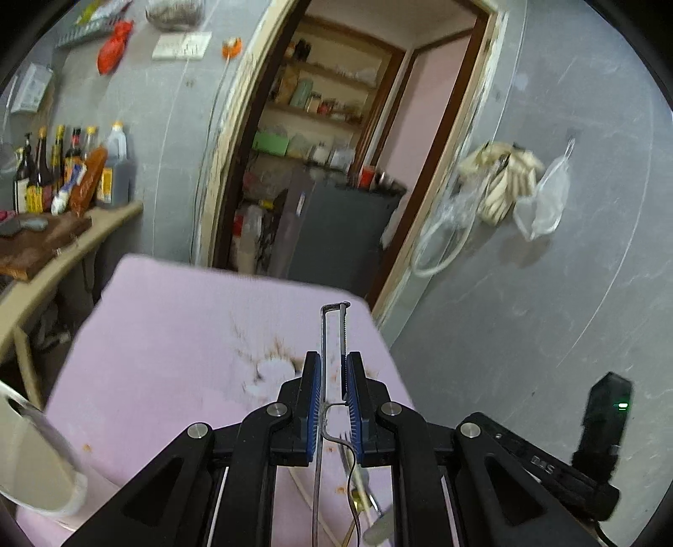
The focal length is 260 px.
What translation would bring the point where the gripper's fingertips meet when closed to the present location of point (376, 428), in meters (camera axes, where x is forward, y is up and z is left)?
(-0.057, -0.008, -0.014)

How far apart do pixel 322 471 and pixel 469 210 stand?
765mm

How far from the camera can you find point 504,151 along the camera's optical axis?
22.25 inches

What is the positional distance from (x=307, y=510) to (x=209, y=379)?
0.19 meters

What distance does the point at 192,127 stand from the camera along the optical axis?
0.54 metres

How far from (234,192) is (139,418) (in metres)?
1.41

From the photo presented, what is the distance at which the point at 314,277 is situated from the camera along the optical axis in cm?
132.3

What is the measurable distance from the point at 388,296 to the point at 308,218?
19.48 inches

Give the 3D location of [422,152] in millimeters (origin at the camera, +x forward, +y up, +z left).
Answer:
(1170, 747, -480)

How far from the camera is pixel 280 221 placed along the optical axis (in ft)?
5.06

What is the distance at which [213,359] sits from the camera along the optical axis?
11.94 inches

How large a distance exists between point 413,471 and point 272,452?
0.131ft

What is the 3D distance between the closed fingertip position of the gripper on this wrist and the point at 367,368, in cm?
27.3

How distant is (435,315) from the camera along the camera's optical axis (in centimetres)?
91.9

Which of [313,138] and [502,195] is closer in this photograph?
[502,195]

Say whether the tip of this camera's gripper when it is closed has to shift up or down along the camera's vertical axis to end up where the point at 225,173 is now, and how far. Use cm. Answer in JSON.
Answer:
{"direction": "up", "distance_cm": 39.3}

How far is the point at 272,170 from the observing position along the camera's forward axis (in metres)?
1.78

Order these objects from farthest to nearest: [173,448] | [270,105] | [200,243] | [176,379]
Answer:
[270,105]
[200,243]
[176,379]
[173,448]

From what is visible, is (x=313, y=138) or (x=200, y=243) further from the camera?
(x=313, y=138)

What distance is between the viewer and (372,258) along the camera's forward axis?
134.8cm

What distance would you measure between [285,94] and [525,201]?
69.64 inches

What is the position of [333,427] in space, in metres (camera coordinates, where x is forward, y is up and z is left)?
(0.282, -0.160, -0.001)

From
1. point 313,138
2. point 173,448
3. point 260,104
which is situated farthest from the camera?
point 313,138

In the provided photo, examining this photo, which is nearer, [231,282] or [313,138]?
[231,282]

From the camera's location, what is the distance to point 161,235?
681mm

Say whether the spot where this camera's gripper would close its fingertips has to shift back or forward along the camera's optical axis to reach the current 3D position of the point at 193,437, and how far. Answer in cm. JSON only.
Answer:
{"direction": "back", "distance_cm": 6.9}

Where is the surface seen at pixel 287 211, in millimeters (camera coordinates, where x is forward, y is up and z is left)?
(1424, 473, 259)
